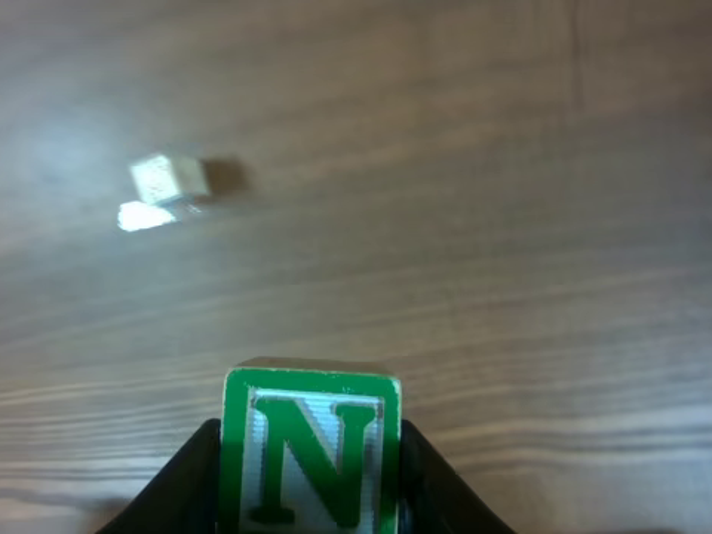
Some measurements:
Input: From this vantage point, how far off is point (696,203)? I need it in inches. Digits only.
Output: 14.5
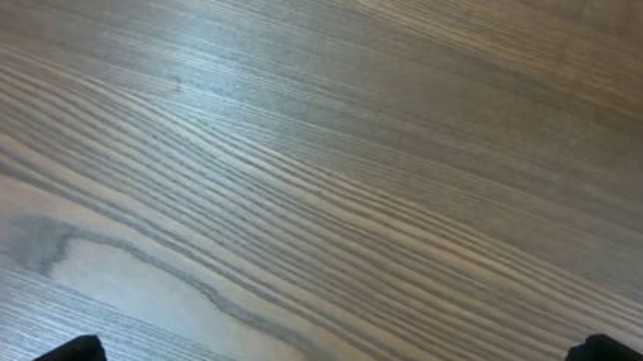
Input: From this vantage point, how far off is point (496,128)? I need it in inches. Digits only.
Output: 13.8
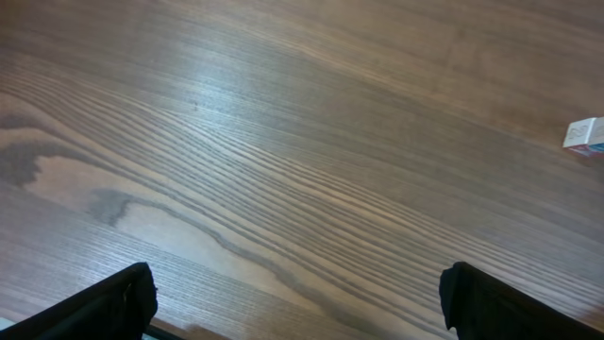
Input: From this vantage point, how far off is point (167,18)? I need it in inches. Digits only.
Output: 15.0
